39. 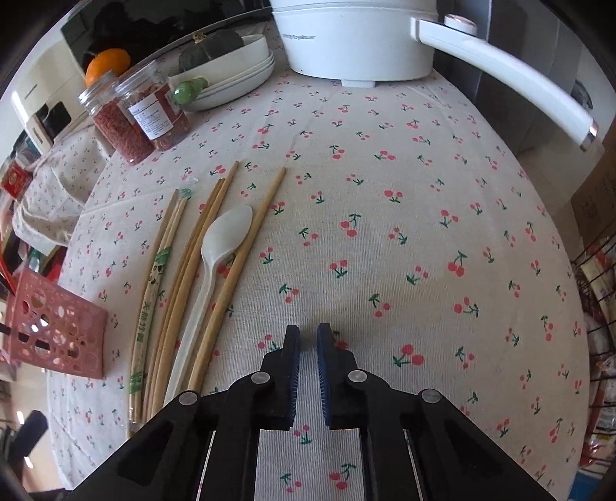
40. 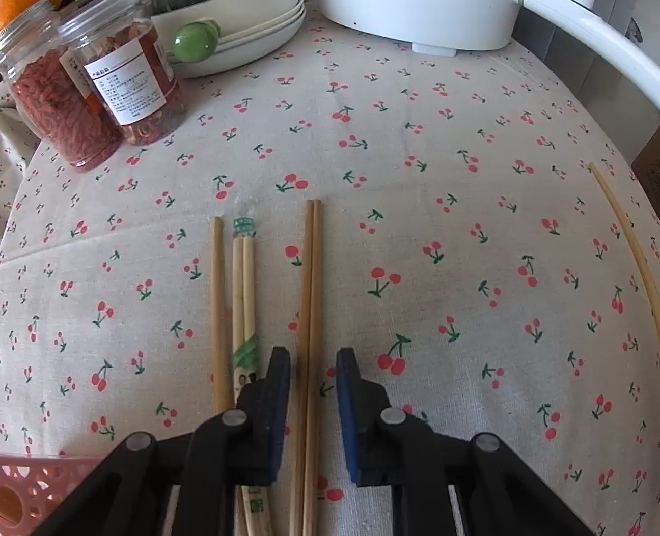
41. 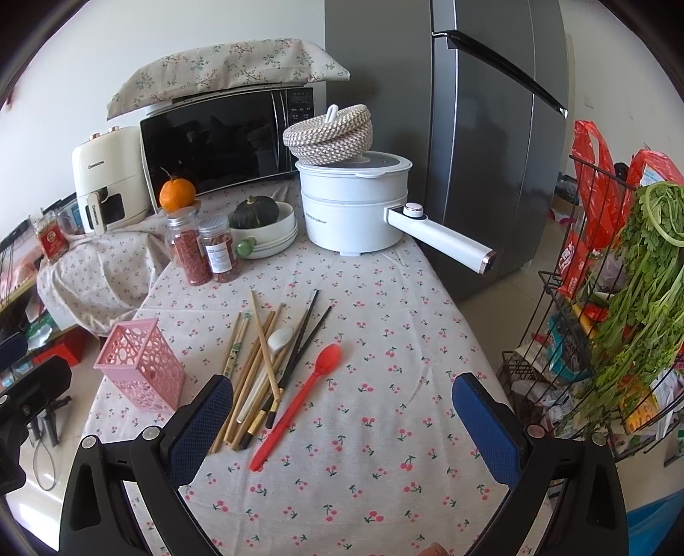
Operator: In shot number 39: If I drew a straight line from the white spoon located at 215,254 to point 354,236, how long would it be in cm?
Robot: 9.1
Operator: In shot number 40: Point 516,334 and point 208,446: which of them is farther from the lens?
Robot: point 516,334
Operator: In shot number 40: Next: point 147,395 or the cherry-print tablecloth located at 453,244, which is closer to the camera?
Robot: point 147,395
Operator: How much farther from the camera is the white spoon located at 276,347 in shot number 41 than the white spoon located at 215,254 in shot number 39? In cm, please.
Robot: 18.8
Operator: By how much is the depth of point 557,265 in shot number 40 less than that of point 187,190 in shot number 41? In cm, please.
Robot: 29.8
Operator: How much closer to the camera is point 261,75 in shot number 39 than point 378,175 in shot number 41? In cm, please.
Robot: 15.7
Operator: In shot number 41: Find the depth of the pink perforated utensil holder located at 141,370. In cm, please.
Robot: 20.8
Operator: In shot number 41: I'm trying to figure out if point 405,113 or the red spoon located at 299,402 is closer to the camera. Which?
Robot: red spoon located at 299,402
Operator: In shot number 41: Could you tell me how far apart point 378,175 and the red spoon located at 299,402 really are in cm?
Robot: 35.2
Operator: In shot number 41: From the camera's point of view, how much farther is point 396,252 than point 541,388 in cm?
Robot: 22.8
